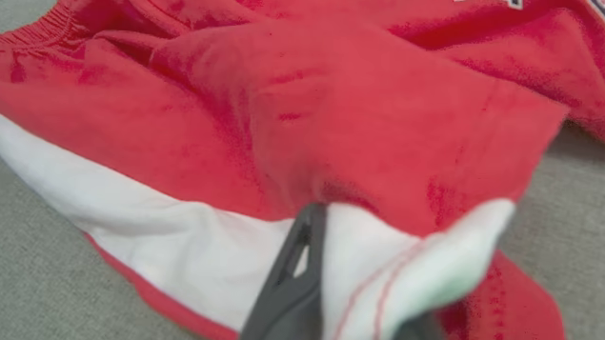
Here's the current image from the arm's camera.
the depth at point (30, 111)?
That's 0.217 meters.
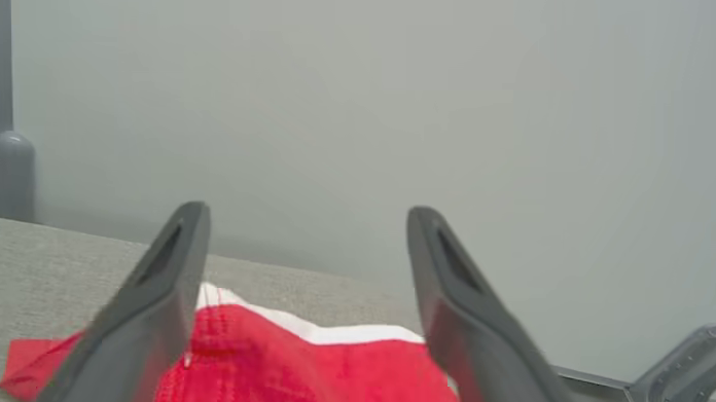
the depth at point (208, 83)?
That's 0.501 meters.
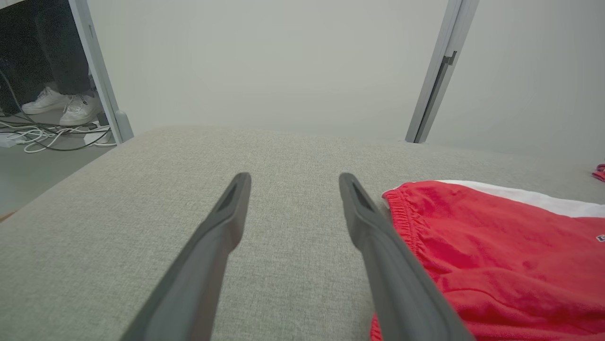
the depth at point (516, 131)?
That's 0.667 meters.
